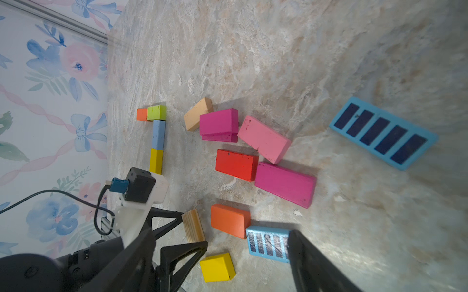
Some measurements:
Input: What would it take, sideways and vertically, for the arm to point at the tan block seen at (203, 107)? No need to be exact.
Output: Left 34 mm and up 22 mm
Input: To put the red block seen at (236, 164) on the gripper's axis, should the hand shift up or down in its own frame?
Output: Down
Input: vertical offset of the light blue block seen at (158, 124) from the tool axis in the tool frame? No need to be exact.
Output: Down 32 mm
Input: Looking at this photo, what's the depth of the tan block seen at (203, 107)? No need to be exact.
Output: 263 mm
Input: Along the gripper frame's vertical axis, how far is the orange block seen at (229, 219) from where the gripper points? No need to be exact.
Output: Down 96 mm
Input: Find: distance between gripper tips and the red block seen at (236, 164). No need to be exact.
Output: 127 mm
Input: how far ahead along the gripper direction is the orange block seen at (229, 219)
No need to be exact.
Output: 96 mm
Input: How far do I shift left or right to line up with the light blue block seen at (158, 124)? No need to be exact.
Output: Left 145 mm
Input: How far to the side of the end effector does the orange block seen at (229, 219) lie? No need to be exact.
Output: Right 7 mm
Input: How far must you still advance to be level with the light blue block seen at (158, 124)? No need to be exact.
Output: 276 mm
